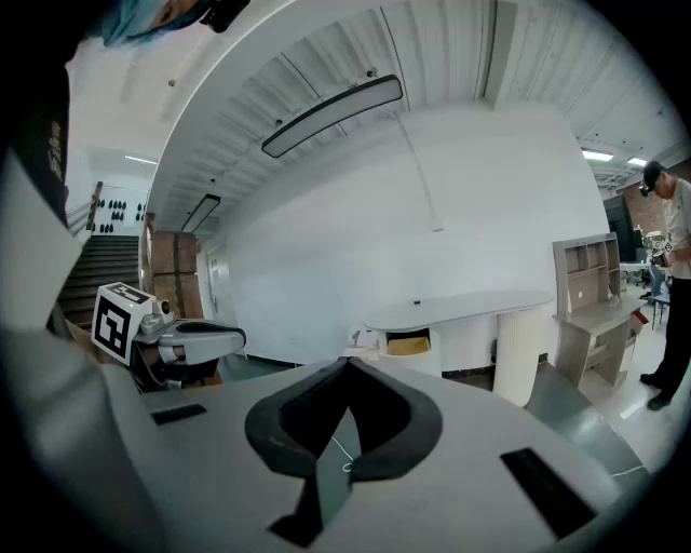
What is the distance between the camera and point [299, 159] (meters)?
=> About 1.749 m.
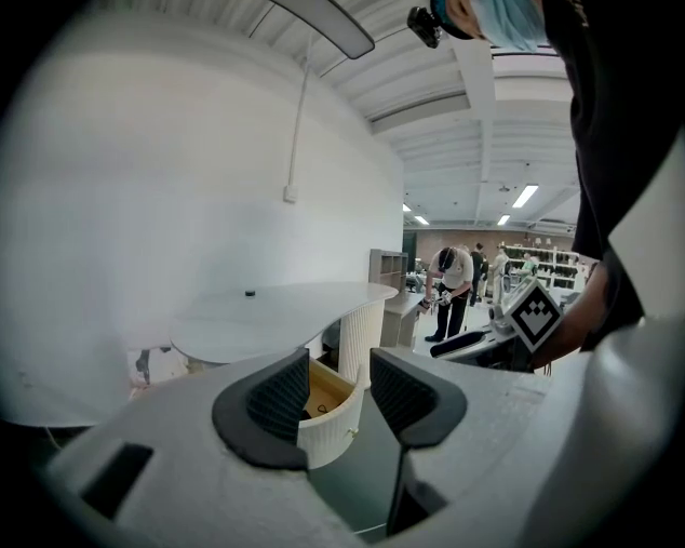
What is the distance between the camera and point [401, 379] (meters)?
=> About 0.080 m.
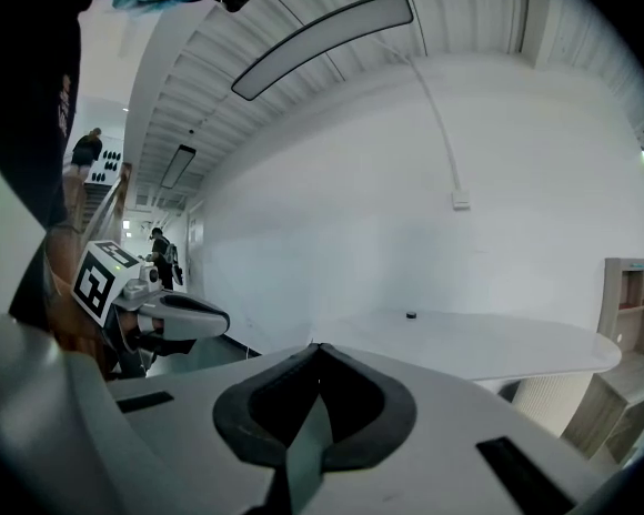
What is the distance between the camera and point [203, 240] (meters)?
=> About 2.285 m.
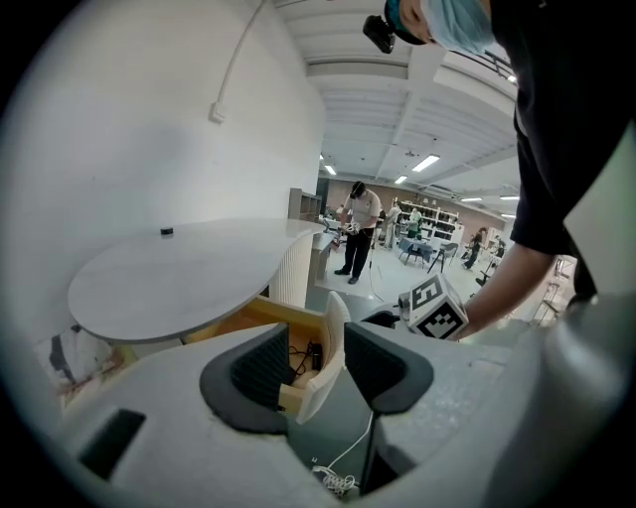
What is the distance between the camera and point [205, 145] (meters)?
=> About 0.547 m.
